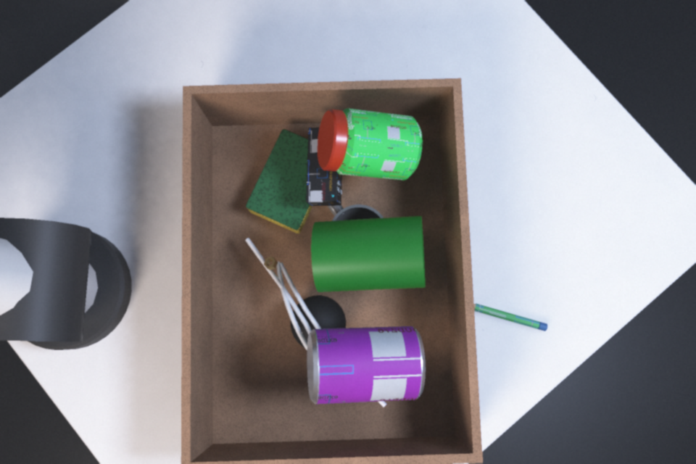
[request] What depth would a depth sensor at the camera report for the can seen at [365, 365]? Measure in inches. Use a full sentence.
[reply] From the viewpoint of this photo, the can seen at [365, 365] is 26.2 in away.
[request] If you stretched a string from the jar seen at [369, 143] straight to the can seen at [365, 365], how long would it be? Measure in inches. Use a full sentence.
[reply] The vector from the jar seen at [369, 143] to the can seen at [365, 365] has a length of 8.6 in.
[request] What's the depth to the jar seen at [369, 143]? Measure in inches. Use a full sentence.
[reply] The jar seen at [369, 143] sits 27.5 in from the camera.
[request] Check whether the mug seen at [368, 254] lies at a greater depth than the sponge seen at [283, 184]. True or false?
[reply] false
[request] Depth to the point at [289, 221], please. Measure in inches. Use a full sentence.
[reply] The distance from the camera to the point at [289, 221] comes out to 31.7 in.
